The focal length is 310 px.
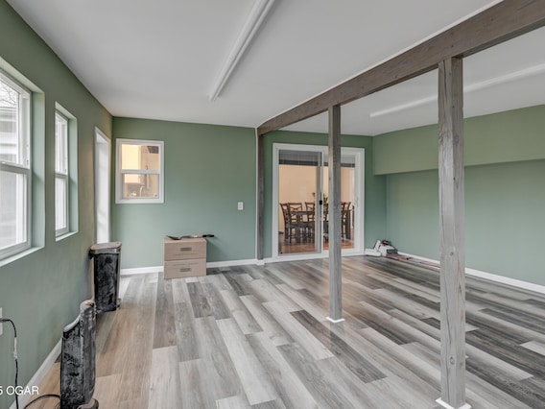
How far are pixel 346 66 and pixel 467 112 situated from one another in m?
2.67

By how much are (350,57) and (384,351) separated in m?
2.56

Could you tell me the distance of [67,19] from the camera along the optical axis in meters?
2.16

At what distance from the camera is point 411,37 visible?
234cm

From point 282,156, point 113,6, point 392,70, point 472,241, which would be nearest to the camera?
point 113,6

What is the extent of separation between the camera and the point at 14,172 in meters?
2.09

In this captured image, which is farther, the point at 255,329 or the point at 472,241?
the point at 472,241

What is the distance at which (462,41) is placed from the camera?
2.01 meters

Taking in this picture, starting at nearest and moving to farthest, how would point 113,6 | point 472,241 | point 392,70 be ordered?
point 113,6 < point 392,70 < point 472,241

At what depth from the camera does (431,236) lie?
5.83 m

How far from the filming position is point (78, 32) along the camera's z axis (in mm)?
2332

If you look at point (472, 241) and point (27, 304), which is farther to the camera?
point (472, 241)

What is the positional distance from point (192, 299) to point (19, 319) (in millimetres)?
2139

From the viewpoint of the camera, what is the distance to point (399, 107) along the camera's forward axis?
14.1 feet

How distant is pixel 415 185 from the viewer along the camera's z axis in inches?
243

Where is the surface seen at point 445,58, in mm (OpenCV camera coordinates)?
(1193, -1007, 2131)

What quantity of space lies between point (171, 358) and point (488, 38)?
10.4 ft

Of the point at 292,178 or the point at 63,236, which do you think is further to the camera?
the point at 292,178

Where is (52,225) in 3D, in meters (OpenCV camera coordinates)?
(-1.79, 0.17, 2.55)

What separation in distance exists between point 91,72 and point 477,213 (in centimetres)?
565

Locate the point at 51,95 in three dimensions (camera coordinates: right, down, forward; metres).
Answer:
(-1.81, -0.89, 2.56)

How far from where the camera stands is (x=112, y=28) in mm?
2294

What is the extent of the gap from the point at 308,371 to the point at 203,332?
3.79ft
